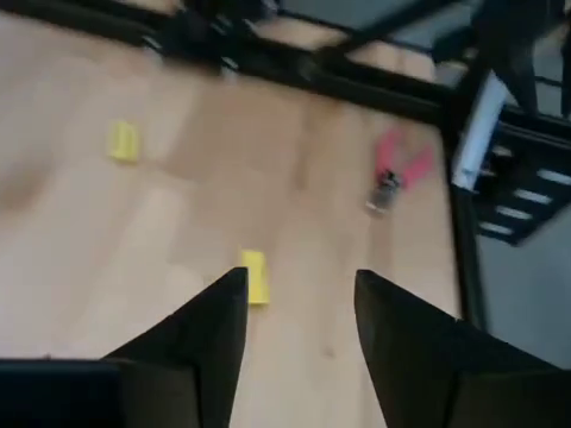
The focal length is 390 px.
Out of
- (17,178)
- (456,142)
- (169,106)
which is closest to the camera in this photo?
(17,178)

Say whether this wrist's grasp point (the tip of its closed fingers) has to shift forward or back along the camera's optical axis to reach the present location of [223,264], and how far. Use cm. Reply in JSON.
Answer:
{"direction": "forward", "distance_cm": 25.4}

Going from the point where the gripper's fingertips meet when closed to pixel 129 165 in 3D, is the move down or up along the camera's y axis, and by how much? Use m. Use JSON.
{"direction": "up", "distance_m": 0.073}

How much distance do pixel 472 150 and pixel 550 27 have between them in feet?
0.648

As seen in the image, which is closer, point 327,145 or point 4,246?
point 4,246

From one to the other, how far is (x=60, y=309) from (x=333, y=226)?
0.889 feet

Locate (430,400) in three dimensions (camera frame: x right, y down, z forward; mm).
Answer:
(25, 32, 67)

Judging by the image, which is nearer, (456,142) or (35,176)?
(35,176)

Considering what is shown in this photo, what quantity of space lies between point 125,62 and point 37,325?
1.212 ft

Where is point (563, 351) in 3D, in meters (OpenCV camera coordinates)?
(0.955, 0.474, 1.366)

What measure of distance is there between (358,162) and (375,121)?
9.0 centimetres

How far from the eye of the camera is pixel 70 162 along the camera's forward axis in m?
0.398

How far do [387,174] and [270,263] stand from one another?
0.197 metres

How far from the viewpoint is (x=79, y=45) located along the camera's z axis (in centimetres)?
51.6

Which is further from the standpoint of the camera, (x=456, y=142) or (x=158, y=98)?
(x=456, y=142)

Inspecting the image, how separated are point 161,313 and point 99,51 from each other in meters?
0.395

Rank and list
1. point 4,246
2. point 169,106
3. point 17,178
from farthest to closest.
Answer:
point 169,106
point 17,178
point 4,246

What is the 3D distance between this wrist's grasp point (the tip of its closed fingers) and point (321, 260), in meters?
0.282

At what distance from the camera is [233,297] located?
0.271 ft

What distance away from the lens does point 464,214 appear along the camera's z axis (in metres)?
0.465

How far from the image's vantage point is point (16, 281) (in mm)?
313

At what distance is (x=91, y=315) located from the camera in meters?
0.310

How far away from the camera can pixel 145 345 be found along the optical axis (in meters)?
0.061

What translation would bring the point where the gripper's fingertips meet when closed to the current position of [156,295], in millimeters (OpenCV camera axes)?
(-118, 51, 222)

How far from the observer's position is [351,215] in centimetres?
43.2

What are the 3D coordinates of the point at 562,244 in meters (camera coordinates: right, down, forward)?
(1.166, 0.129, 1.680)

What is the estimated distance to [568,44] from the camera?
0.342m
